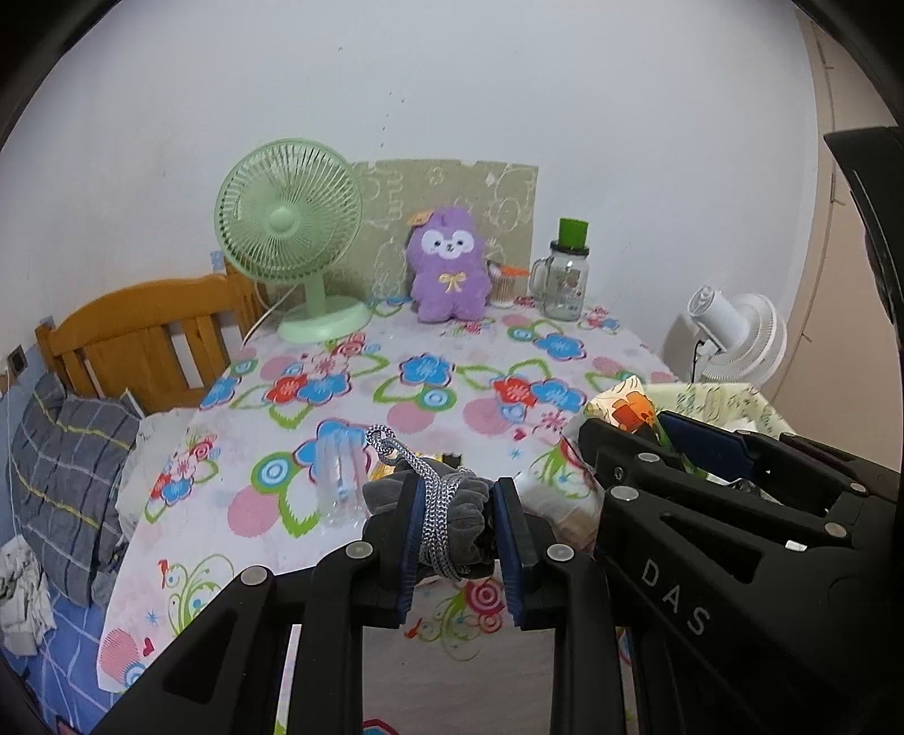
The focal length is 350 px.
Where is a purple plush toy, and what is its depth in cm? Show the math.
Location: (450, 266)
Edges: (412, 269), (485, 261)
Size in the image = √((485 - 412)² + (269 - 261)²) = 73 px
True size ≈ 12.8 cm
Distance from the camera = focal length × true size / size in the image = 350 × 12.8 / 73 = 61.4 cm
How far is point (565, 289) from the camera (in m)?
0.582
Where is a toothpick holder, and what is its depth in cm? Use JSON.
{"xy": [503, 286], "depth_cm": 63.0}
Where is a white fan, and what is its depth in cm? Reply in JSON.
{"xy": [740, 334], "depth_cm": 61.9}
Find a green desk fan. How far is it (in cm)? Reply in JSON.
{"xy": [291, 227], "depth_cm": 38.2}
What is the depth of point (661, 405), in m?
0.275
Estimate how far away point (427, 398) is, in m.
0.416
